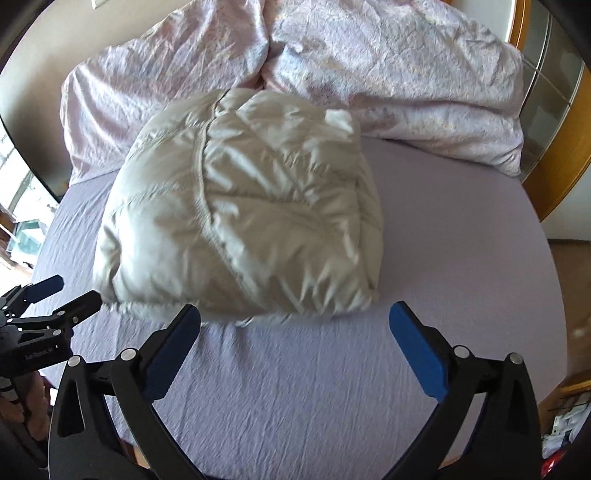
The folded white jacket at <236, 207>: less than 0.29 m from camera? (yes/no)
yes
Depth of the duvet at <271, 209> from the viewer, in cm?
16.1 cm
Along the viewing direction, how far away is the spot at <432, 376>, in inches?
2.4 in
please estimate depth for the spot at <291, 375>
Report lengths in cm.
20.4 cm
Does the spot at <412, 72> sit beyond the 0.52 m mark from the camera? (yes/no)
no
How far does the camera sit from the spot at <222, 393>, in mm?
193 mm
